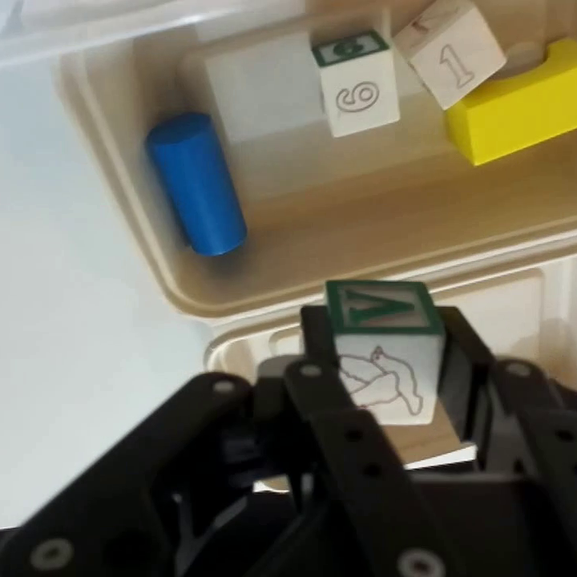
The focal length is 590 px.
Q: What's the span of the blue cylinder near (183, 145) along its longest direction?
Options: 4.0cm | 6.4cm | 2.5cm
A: 6.4cm
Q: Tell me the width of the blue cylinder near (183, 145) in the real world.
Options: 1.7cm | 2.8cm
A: 2.8cm
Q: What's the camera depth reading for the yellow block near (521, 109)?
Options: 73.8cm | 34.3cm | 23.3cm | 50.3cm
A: 23.3cm
